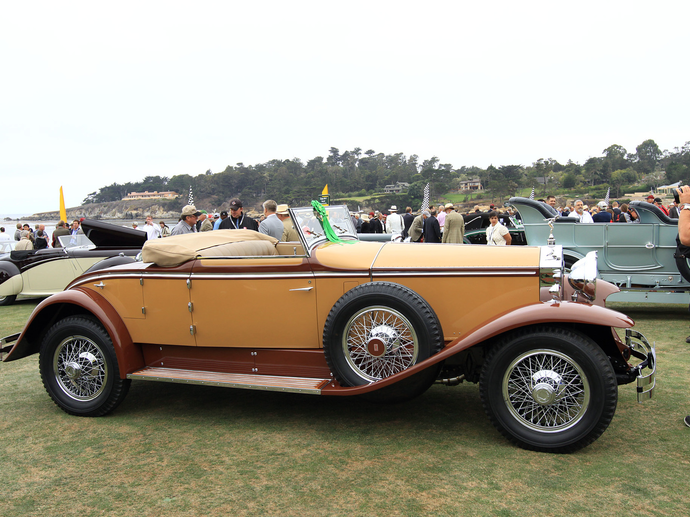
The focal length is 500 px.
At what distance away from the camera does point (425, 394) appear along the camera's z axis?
4.59 metres

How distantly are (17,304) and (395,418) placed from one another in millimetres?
10204

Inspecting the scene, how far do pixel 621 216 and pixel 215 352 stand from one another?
9.81m

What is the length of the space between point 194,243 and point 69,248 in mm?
7601

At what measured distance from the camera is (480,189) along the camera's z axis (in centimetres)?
7549

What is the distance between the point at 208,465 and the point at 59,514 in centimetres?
86

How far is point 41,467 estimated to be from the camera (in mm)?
3345

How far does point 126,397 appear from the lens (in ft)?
15.7

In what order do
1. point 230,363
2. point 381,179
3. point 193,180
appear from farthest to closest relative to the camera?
point 381,179
point 193,180
point 230,363

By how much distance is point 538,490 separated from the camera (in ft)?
9.20

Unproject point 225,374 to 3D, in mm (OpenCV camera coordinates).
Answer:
(-988, 965, 4110)

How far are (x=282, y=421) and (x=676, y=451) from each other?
2.79m

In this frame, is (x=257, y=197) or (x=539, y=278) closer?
(x=539, y=278)

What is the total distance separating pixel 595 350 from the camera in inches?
124

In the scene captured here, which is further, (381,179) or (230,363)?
(381,179)

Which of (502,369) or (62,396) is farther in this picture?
(62,396)

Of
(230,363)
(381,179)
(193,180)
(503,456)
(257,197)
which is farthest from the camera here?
(381,179)

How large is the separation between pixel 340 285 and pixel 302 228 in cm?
64

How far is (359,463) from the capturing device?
324 cm

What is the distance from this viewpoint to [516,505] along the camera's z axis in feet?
8.75

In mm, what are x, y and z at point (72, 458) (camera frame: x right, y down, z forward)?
(-1904, 1398, 3462)

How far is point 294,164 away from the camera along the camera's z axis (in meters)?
55.4

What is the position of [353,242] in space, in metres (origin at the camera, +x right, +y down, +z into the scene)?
(0.08, -0.15, 4.56)
